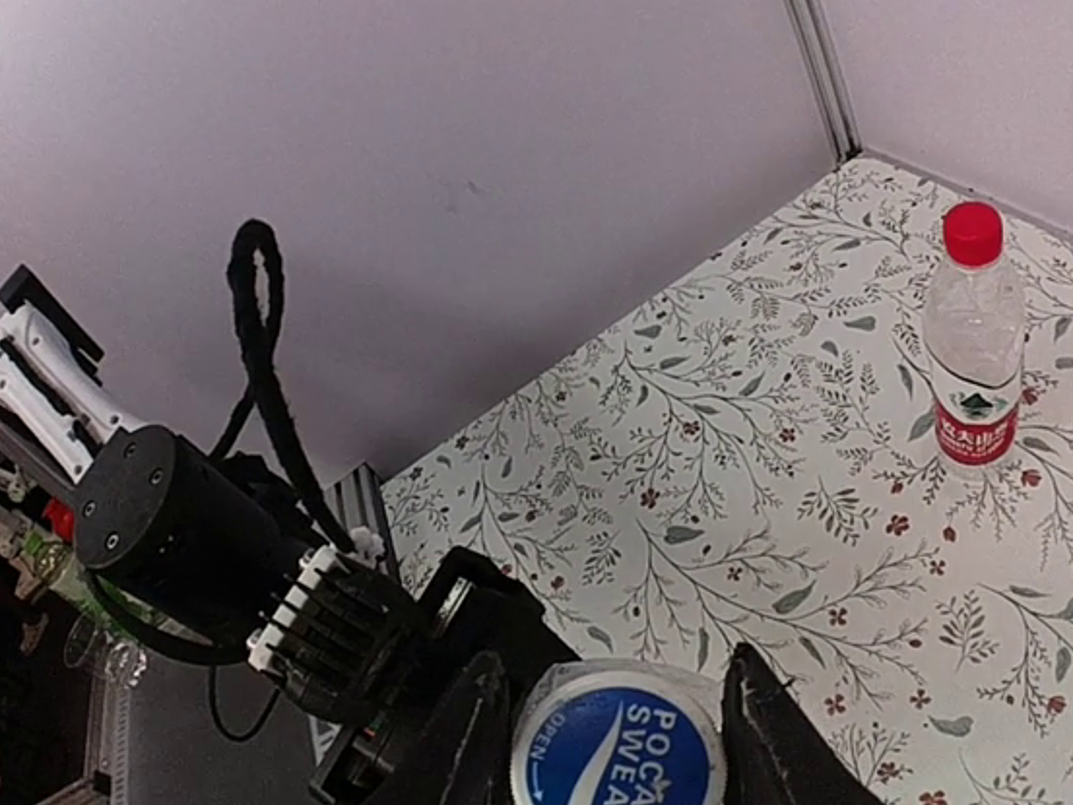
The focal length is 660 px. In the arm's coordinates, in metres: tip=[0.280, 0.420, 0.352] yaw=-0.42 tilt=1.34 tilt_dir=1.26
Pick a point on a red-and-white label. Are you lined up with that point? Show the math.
Red-and-white label: pixel (978, 418)
Spot straight below the gripper: (613, 676)
Offset right in the picture ~ 0.134 m
Offset up in the picture ~ 0.205 m
Picture right, in the arm's axes = (cos(yaw), sin(yaw)) = (cos(-0.42), sin(-0.42)) = (0.913, -0.408)
Picture up, in the arm's axes = (-sin(yaw), cos(yaw)) = (0.408, 0.913)
Move = offset right * picture right + offset up * picture up = 0.134 * (0.913, -0.408) + 0.205 * (0.408, 0.913) = (0.206, 0.132) m
New position = tip + move = (0.280, 0.420) + (0.206, 0.132) = (0.486, 0.552) m
Length of the move = sqrt(0.206**2 + 0.132**2) = 0.245 m
Lined up (within 0.02 m)? 0.245 >= 0.02, so no
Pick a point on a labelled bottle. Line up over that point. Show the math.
Labelled bottle: pixel (975, 301)
Spot straight below the gripper: (613, 676)
Offset right in the picture ~ 0.141 m
Offset up in the picture ~ 0.214 m
Picture right, in the arm's axes = (cos(yaw), sin(yaw)) = (cos(-0.42), sin(-0.42)) = (0.913, -0.408)
Picture up, in the arm's axes = (-sin(yaw), cos(yaw)) = (0.408, 0.913)
Move = offset right * picture right + offset up * picture up = 0.141 * (0.913, -0.408) + 0.214 * (0.408, 0.913) = (0.216, 0.138) m
New position = tip + move = (0.280, 0.420) + (0.216, 0.138) = (0.496, 0.558) m
Length of the move = sqrt(0.216**2 + 0.138**2) = 0.256 m
Lined up before the move (within 0.02 m)? 0.256 >= 0.02, so no
